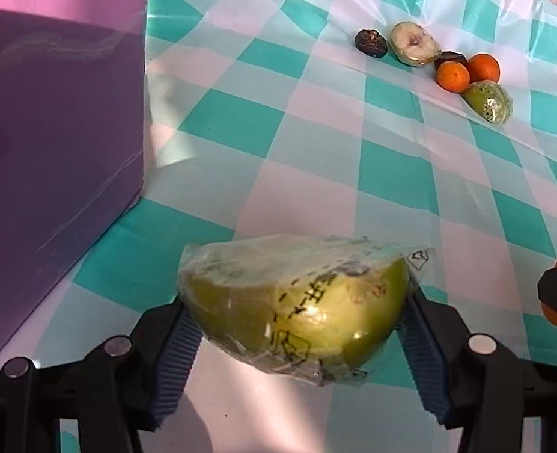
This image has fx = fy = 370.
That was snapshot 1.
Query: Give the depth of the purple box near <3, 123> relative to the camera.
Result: around 2.8 in
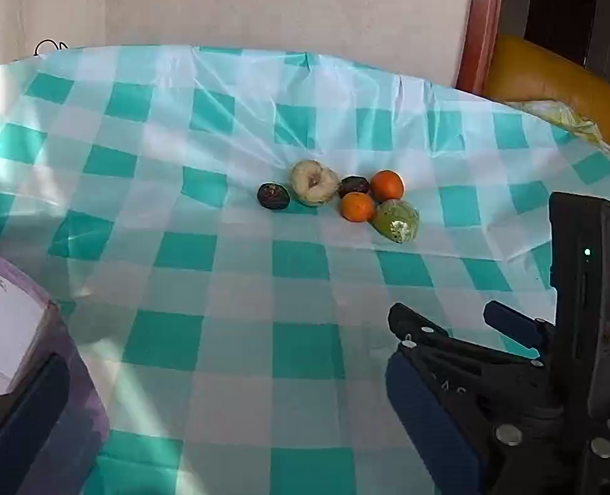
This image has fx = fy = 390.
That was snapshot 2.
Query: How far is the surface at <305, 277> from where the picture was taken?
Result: around 14.8 in
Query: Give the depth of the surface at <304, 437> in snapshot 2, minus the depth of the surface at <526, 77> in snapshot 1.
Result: -5.6 in
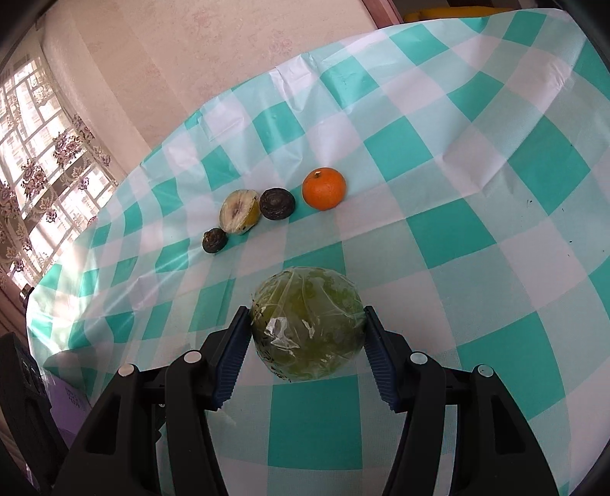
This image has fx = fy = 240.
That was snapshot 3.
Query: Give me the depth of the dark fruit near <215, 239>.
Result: around 11.5 in
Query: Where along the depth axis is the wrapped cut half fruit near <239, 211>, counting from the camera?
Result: around 11.3 in
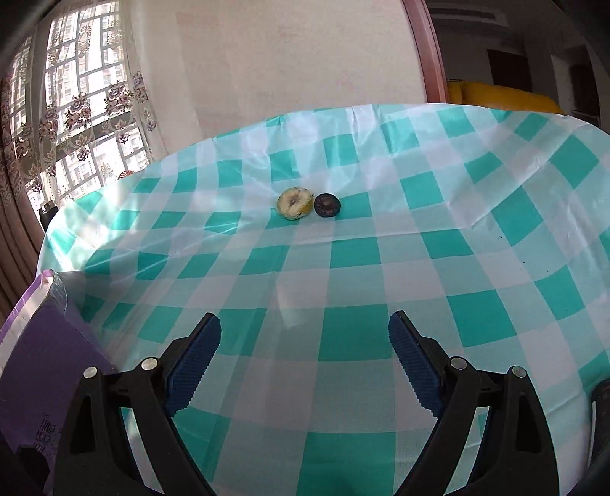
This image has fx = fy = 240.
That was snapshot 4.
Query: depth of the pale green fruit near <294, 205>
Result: around 14.7 in
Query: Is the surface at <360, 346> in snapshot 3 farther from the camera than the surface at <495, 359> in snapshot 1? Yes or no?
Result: yes
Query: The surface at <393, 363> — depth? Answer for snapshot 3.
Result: around 2.8 in
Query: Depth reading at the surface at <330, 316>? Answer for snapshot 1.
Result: around 3.2 in
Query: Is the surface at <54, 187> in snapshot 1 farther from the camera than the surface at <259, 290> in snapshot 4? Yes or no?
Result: no
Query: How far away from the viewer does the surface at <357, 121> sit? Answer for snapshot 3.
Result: around 9.6 in
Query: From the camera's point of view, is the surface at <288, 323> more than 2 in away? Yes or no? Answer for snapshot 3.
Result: yes
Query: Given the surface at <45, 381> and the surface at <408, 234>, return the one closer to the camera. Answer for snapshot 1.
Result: the surface at <45, 381>
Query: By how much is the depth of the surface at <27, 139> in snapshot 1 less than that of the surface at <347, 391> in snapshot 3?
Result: 1.2 in
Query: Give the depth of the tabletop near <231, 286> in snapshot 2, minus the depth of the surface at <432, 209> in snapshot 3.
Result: 6.8 in
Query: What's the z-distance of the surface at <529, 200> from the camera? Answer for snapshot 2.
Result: around 18.7 in
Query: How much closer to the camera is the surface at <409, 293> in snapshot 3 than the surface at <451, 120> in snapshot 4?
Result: 6.6 in
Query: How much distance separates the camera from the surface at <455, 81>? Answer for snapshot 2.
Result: around 31.3 in
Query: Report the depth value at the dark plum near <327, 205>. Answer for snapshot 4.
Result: around 14.0 in
